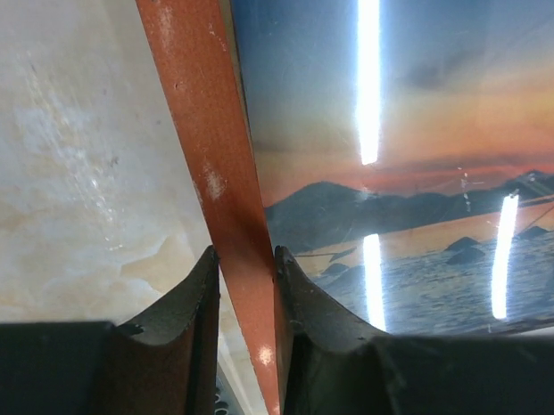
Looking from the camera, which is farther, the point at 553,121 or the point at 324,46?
the point at 553,121

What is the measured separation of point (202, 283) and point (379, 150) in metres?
0.099

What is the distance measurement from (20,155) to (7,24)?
45mm

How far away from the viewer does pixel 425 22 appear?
0.457 feet

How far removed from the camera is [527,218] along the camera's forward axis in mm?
198

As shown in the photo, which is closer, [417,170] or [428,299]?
[417,170]

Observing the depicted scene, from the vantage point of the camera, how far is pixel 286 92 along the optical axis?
14.4 centimetres

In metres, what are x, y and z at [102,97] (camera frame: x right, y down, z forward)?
(-0.061, -0.038, 0.130)

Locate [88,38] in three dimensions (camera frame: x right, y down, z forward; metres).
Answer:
(-0.061, -0.055, 0.119)

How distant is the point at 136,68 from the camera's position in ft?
0.417

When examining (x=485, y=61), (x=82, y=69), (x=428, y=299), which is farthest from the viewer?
(x=428, y=299)

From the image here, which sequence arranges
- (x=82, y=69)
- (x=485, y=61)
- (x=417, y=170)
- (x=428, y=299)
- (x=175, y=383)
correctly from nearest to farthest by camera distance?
(x=175, y=383)
(x=82, y=69)
(x=485, y=61)
(x=417, y=170)
(x=428, y=299)

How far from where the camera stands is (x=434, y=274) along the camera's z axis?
0.686ft

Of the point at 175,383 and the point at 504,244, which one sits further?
the point at 504,244

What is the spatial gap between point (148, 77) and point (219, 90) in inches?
1.50

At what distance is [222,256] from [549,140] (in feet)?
0.496

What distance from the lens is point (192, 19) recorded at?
0.319ft

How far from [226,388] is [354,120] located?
169 mm

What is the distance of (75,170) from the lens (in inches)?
5.57

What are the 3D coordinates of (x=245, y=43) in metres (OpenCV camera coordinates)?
(-0.011, -0.056, 0.131)

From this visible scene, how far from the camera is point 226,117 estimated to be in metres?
0.111

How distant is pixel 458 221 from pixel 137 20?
0.164m

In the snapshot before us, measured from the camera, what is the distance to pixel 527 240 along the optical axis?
20.7 centimetres
